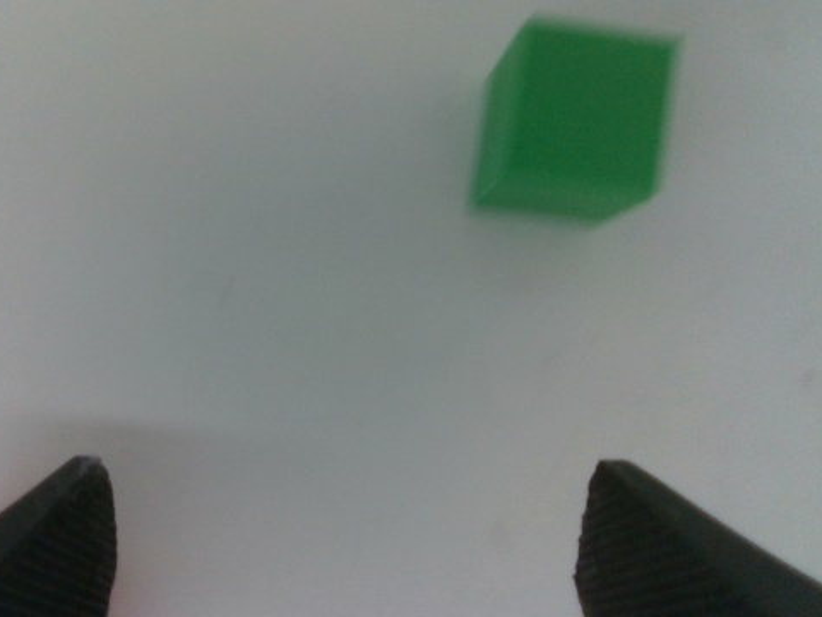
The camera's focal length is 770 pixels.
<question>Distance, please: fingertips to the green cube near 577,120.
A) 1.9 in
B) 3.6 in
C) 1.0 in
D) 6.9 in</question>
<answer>D)</answer>
